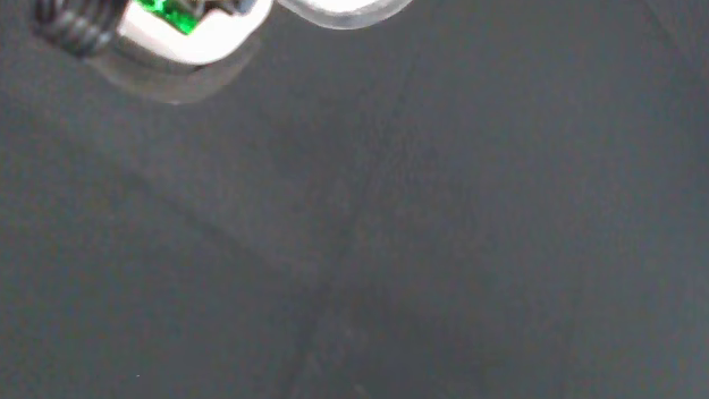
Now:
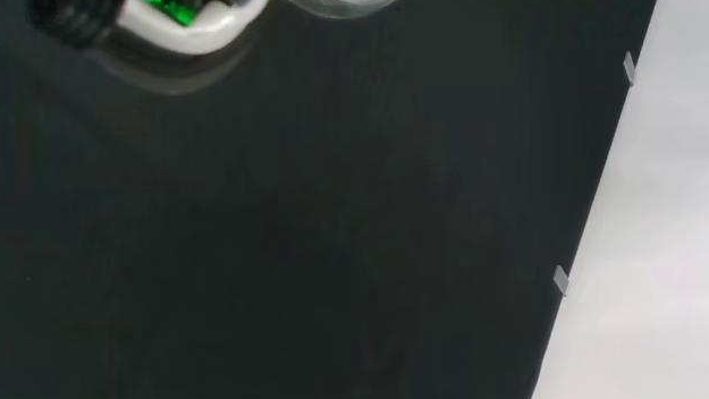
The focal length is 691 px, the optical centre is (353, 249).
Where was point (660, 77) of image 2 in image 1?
out of view
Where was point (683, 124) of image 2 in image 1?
out of view
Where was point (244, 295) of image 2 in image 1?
[366, 374]
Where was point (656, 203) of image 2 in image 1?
out of view
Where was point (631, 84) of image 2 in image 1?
out of view
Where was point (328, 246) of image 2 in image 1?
[452, 317]
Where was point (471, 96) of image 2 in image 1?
[588, 147]
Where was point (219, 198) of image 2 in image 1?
[326, 274]
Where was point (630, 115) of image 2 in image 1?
out of view
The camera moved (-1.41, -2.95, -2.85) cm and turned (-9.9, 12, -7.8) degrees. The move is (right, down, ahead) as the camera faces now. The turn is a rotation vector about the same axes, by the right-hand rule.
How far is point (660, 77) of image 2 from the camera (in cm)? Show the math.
Match in image 1: out of view, so can't triangulate
Depth ≈ 85.9 cm
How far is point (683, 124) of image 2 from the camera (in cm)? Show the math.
Match in image 1: out of view, so can't triangulate
Depth ≈ 82.1 cm
